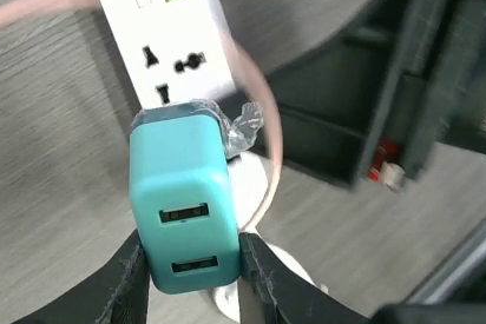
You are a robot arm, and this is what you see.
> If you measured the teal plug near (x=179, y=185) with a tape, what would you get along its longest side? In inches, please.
~2.2 inches
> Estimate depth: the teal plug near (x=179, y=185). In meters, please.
~0.116 meters
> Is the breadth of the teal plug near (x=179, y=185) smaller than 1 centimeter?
no
